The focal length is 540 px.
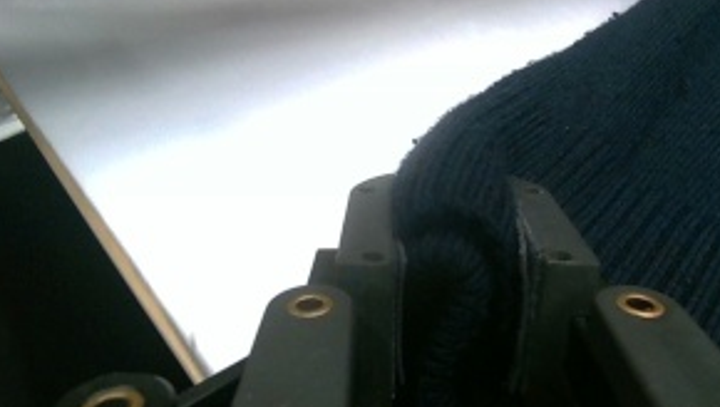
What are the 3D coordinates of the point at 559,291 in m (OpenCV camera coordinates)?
(0.030, 0.013, 0.078)

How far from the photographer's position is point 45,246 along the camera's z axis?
247 millimetres

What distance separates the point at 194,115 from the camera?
0.558ft

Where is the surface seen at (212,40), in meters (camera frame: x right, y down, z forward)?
(-0.052, -0.057, 0.195)

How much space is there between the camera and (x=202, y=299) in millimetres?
132

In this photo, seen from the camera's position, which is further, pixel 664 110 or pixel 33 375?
pixel 33 375

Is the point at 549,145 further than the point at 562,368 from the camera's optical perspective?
Yes

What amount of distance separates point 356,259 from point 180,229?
0.080m

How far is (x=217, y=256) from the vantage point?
0.139 metres

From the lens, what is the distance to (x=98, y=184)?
0.154 metres

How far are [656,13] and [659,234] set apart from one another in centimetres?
10.8

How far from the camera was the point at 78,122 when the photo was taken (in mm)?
168

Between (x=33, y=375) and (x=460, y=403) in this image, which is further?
(x=33, y=375)

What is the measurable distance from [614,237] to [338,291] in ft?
0.272

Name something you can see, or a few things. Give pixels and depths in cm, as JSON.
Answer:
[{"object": "ribbed hem", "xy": [460, 281], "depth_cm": 8.9}]

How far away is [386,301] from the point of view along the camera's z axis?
0.079 metres

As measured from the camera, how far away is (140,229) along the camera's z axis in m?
0.145

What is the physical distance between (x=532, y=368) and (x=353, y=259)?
0.033 metres
